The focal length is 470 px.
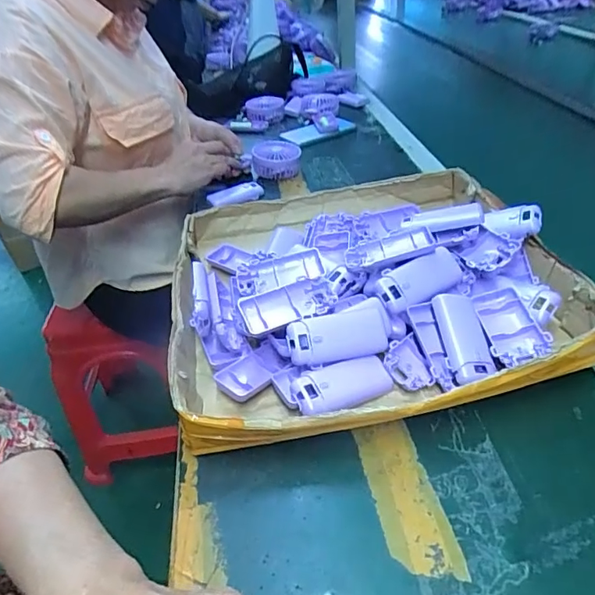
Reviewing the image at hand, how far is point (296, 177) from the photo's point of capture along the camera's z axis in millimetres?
889

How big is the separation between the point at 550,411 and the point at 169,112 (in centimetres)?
72.1

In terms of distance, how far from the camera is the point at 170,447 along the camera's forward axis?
119.4cm

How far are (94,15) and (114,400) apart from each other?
1.205m

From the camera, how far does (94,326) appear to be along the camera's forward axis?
1.041 m

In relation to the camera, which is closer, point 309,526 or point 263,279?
point 309,526

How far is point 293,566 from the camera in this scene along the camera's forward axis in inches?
13.35

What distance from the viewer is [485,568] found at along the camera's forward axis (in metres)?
0.329

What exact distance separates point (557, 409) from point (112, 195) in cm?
64.4

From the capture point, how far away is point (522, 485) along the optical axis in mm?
373

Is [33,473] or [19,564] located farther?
[33,473]

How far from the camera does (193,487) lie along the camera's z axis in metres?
0.392

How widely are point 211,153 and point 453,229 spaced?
460 mm

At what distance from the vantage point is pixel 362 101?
1225 mm

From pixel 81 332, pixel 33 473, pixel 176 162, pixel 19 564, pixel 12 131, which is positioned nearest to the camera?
pixel 19 564

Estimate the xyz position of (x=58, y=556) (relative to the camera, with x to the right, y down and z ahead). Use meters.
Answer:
(-0.129, 0.139, 0.254)

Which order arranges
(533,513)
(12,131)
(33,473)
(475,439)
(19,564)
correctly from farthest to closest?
1. (12,131)
2. (475,439)
3. (533,513)
4. (33,473)
5. (19,564)

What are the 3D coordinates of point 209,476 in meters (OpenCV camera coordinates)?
(-0.074, 0.152, 0.401)

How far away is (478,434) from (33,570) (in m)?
0.340

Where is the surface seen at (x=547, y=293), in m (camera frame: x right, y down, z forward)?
(0.247, -0.004, 0.467)

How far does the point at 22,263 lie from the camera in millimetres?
2237

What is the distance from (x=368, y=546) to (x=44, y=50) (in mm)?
695

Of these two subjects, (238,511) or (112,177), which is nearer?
(238,511)
